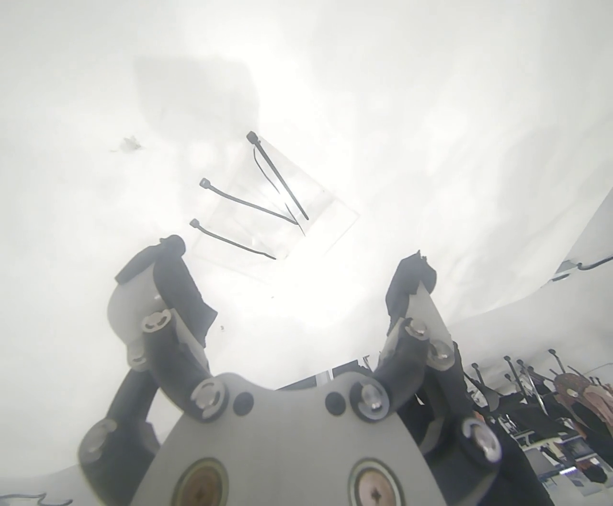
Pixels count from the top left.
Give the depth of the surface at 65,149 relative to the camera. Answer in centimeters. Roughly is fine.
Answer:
Roughly 14 cm from the viewpoint.
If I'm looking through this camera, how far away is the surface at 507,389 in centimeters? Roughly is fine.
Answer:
That's 284 cm.
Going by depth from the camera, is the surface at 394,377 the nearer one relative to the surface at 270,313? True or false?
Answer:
True
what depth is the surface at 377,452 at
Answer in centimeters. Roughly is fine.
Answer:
5 cm from the camera.
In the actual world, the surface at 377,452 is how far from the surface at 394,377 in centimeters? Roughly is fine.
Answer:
approx 2 cm
